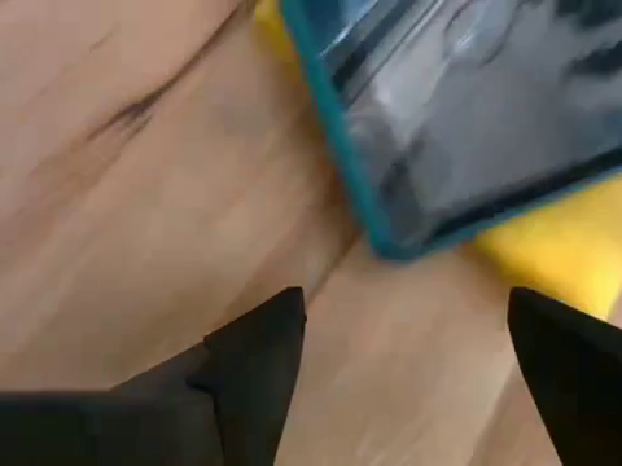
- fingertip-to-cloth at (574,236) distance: 72mm
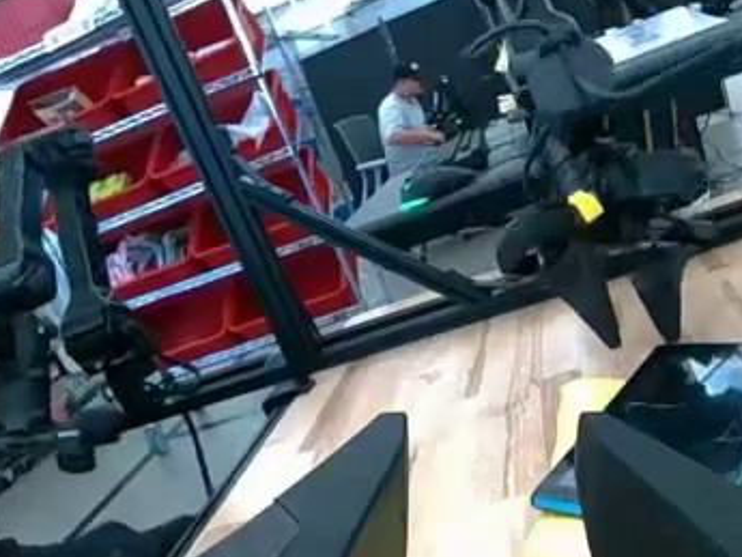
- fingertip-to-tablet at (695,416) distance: 345mm
